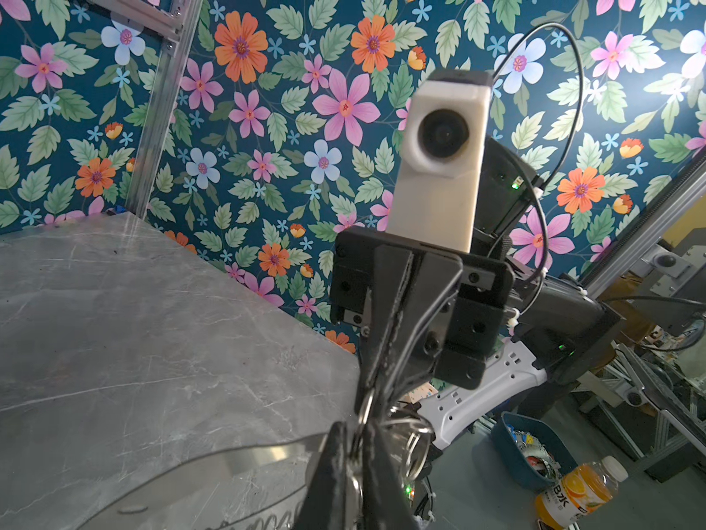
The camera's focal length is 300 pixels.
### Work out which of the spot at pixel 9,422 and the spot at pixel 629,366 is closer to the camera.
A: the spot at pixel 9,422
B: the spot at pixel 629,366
A

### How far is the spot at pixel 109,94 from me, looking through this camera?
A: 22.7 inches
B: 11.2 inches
A

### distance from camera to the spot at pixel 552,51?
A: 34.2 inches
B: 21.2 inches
B

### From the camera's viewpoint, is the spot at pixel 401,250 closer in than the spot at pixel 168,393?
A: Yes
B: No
A

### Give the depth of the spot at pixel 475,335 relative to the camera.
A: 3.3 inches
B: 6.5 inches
B

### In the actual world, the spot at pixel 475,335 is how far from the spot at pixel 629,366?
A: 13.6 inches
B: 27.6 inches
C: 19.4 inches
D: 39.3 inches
B

